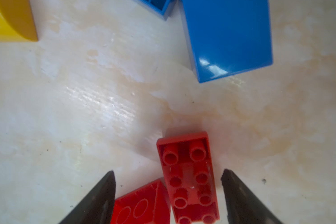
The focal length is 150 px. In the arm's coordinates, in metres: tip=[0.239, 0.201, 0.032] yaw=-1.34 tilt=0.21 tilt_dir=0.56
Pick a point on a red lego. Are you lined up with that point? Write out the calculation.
Red lego: at (188, 179)
Going straight down, the gripper lands at: (167, 178)
Error right in the picture ≈ 0.014 m
Error up in the picture ≈ -0.002 m
Picture right, in the arm's axes = (cos(yaw), sin(yaw)) = (cos(-1.34), sin(-1.34)) = (0.229, -0.973)
Picture up, in the arm's axes = (-sin(yaw), cos(yaw)) = (0.973, 0.229)
Move = error right × picture right + error up × picture up = 0.014 × (0.229, -0.973) + (-0.002) × (0.973, 0.229) = (0.001, -0.014) m
Target = tip + move = (0.239, 0.201) + (0.001, -0.014) = (0.240, 0.187) m
Distance to move = √(0.001² + (-0.014)²) = 0.014 m
Lined up (within 0.02 m)? 0.014 < 0.02, so yes
